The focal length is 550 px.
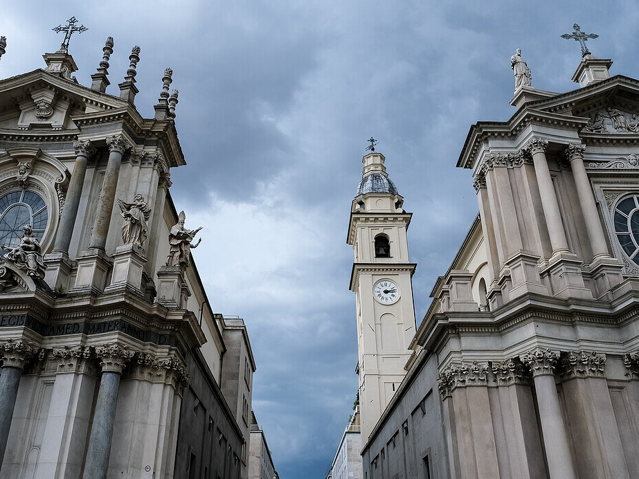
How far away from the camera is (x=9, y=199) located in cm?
2076

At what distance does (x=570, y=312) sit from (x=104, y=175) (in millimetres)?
16586

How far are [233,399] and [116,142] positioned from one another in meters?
22.2

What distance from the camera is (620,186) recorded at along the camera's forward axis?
2232 centimetres

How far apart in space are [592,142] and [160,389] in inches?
751

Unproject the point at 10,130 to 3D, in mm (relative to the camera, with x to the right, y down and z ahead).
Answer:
(-12273, -4323, 21382)

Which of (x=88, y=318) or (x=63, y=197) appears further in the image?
(x=63, y=197)

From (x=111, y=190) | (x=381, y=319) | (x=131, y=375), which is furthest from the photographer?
(x=381, y=319)

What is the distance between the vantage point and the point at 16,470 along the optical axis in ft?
48.5

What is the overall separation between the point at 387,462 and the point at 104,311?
2071cm

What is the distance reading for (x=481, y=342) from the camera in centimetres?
1829

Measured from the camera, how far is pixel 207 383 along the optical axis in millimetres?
23053

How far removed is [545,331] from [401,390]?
11.1m

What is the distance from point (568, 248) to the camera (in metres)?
19.3

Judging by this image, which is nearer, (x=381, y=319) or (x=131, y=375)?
(x=131, y=375)

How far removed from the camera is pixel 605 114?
77.6 ft

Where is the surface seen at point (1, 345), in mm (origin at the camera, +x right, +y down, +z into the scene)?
(-9057, 3023, 15365)

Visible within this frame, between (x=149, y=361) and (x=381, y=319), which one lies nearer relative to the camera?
(x=149, y=361)

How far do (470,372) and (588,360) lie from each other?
11.3ft

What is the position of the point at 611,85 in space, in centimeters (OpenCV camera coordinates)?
(1205, -636, 2309)

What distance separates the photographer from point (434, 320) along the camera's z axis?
1893 cm

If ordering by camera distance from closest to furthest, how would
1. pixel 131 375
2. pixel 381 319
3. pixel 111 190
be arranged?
pixel 131 375 < pixel 111 190 < pixel 381 319

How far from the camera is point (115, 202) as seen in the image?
1954 centimetres
